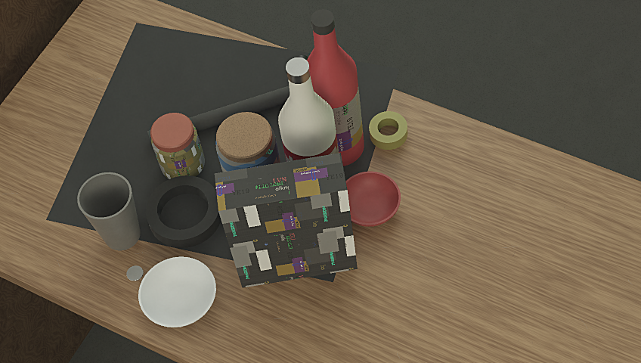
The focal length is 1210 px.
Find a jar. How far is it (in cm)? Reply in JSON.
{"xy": [177, 146], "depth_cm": 174.3}
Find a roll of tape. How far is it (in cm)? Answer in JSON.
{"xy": [385, 121], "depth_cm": 183.4}
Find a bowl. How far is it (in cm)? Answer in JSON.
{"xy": [372, 198], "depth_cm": 177.2}
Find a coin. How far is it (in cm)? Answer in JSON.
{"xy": [134, 273], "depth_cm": 174.3}
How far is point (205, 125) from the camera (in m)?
1.851
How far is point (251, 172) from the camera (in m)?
1.561
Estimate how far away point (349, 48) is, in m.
3.009
